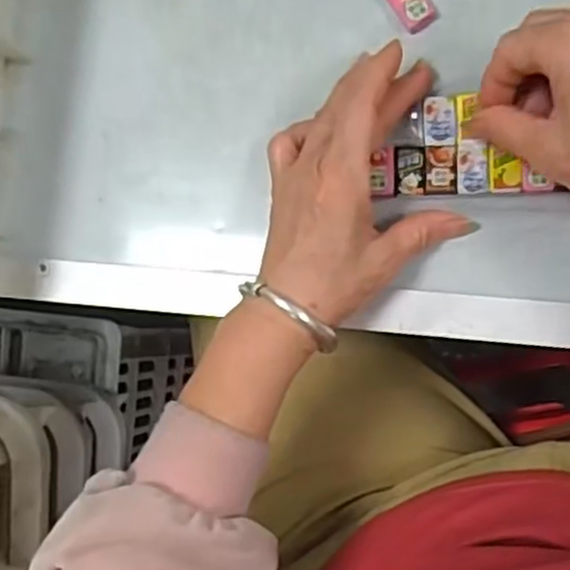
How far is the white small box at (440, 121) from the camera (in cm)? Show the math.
Endpoints: (440, 95), (440, 146)
Real size ~ 2.7 cm
Size in the image = 146 - 95 = 51 px
Focal length ~ 740 px
Distance = focal length * real size / size in the image = 740 * 2.7 / 51 = 39.2 cm
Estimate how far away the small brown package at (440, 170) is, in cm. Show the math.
Endpoints: (440, 145), (441, 194)
Real size ~ 2.6 cm
Size in the image = sqrt((441 - 440)**2 + (194 - 145)**2) = 49 px
Distance = focal length * real size / size in the image = 740 * 2.6 / 49 = 39.3 cm
